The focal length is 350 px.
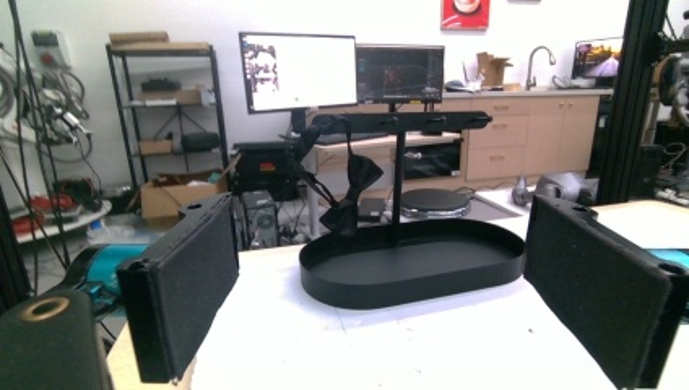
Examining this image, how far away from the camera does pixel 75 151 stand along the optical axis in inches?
106.30

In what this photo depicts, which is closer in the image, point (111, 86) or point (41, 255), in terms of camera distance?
point (41, 255)

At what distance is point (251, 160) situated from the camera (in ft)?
9.107

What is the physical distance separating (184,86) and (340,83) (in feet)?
5.541

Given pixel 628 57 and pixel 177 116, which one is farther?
pixel 177 116

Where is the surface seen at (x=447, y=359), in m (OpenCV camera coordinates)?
(0.088, 0.141, 0.301)

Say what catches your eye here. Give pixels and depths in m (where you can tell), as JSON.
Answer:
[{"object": "black bow tie", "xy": [350, 195]}, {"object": "post", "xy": [398, 184], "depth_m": 0.499}, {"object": "crossbar", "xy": [398, 122], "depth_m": 0.455}]

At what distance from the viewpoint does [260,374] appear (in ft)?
0.954

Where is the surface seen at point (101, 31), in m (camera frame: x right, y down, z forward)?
(-1.830, -1.228, 2.630)

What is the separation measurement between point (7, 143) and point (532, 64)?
169.16 inches

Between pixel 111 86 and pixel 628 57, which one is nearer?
pixel 628 57

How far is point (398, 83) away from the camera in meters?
2.015

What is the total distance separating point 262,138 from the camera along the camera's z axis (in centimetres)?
310.8

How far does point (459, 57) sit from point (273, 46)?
7.525 feet

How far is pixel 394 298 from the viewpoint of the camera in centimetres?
37.6

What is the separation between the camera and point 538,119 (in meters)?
3.096

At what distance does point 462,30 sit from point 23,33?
350.9 cm

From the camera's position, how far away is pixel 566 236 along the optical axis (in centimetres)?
8.5
